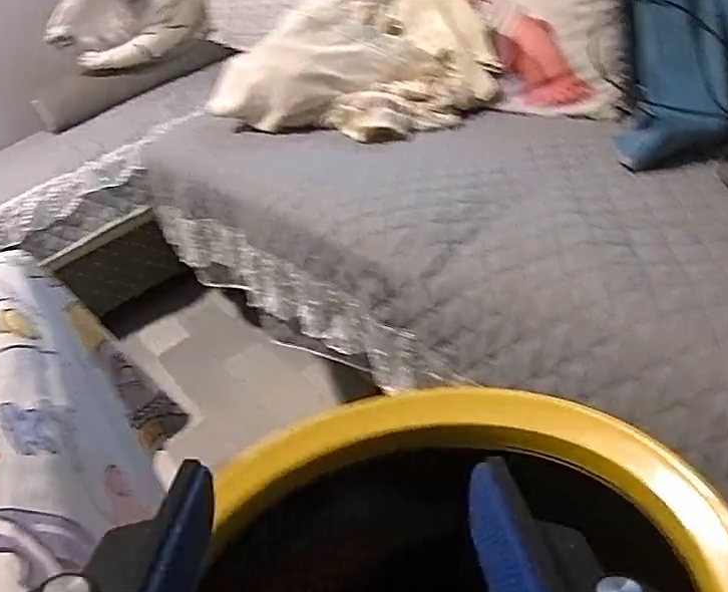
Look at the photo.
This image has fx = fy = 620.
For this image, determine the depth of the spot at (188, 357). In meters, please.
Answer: 1.338m
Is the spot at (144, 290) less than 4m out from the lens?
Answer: yes
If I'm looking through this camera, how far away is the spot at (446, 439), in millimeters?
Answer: 290mm
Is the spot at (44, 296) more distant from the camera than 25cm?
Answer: yes
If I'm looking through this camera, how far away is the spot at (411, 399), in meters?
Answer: 0.300m
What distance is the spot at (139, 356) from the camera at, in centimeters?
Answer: 138.3cm
